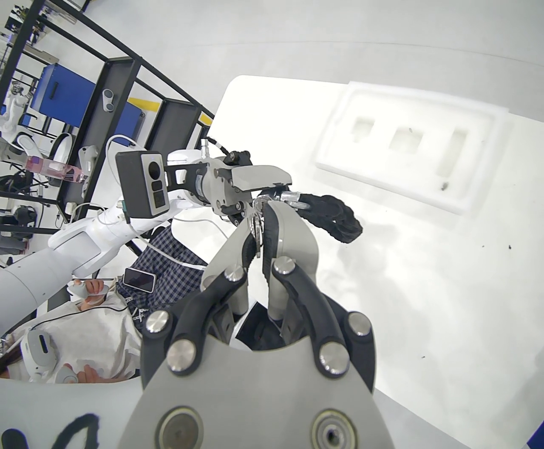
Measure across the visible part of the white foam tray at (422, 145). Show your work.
Actual size ≈ 20.9 cm
Edges: (393, 191), (424, 91)
Size in pixels = √((424 − 393)² + (191 − 91)²) = 105 px
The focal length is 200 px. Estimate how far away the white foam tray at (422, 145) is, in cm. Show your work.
Depth = focal length × actual size ÷ size in pixels = 200 × 20.9 ÷ 105 = 39.8 cm
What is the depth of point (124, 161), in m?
0.188
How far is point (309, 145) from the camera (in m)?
0.516
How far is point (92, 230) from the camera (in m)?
0.336
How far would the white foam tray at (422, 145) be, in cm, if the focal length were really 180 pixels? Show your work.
Depth = focal length × actual size ÷ size in pixels = 180 × 20.9 ÷ 105 = 35.8 cm
